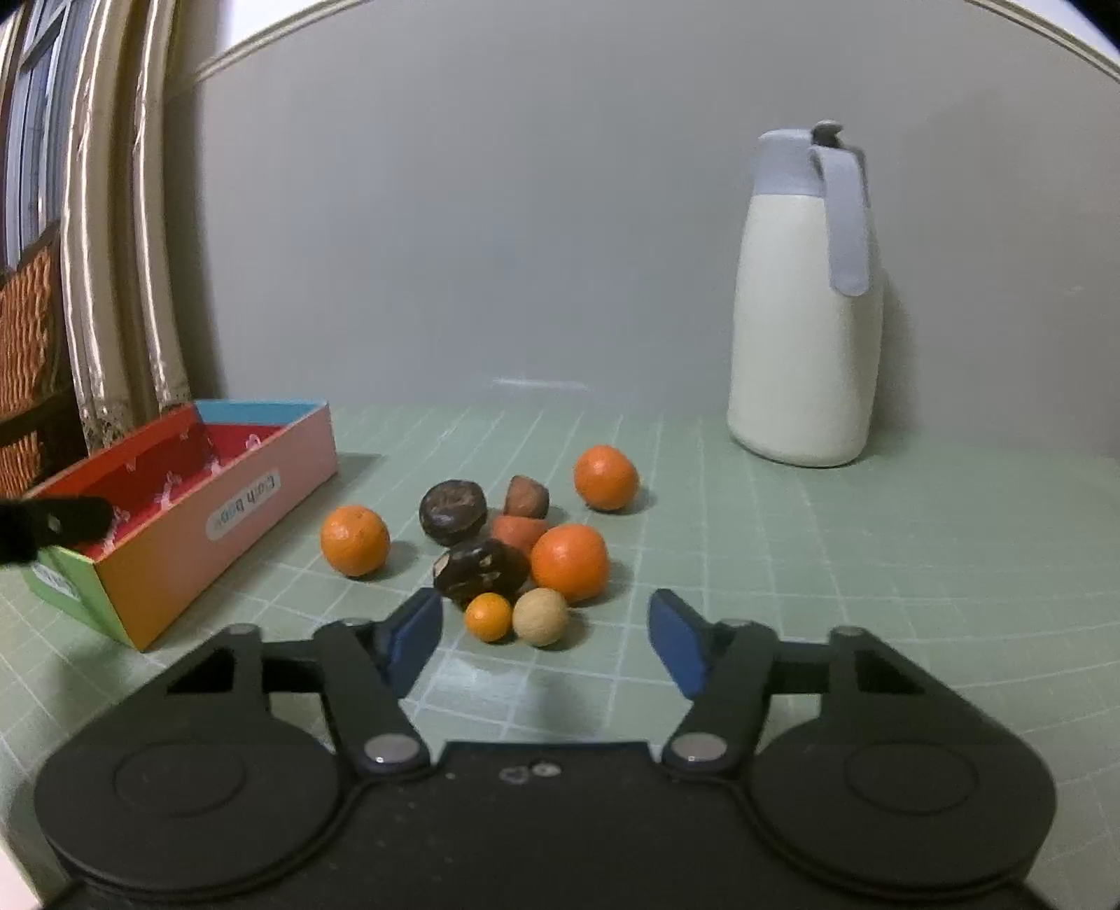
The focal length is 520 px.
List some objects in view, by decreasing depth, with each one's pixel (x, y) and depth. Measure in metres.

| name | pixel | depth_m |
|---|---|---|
| white thermos jug | [808, 319] | 0.329 |
| colorful cardboard box | [288, 436] | 0.326 |
| reddish brown nut | [526, 497] | 0.302 |
| dark brown chestnut | [451, 512] | 0.294 |
| orange tangerine | [355, 541] | 0.256 |
| dark brown chestnut | [468, 570] | 0.225 |
| beige longan fruit | [540, 618] | 0.211 |

